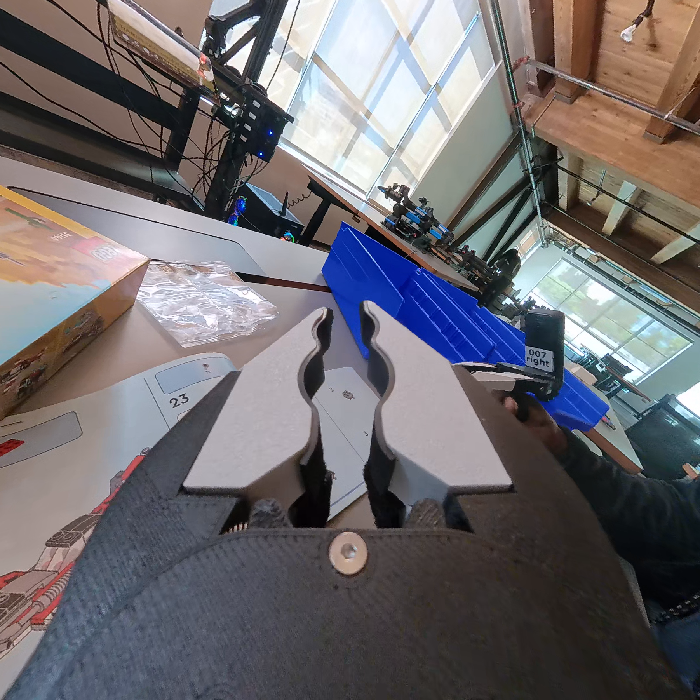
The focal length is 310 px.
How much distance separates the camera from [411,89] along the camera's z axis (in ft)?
10.456

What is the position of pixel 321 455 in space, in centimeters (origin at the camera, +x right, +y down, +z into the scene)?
(-2.0, 7.5, 22.5)

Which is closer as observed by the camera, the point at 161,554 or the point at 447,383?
the point at 161,554

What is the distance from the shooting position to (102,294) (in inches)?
7.68

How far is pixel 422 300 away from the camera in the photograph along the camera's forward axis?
2.106 ft

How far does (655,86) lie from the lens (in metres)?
3.455

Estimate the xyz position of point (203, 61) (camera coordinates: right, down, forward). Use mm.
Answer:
(-509, -1004, 1061)

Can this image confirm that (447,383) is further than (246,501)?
Yes

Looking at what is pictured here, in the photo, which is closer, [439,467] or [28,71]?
[439,467]

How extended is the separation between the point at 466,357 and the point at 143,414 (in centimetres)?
47.6

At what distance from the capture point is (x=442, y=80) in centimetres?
335.5

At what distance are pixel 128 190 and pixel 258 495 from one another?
2.741 meters

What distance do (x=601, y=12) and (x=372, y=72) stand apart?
2.505 m

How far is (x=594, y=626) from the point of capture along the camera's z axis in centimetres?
4.5

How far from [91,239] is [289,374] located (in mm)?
231

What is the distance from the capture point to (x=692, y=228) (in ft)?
15.279

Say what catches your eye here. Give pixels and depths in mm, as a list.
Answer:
- open instruction booklet [55, 474]: 146 mm

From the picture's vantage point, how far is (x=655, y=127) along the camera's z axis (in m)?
3.534
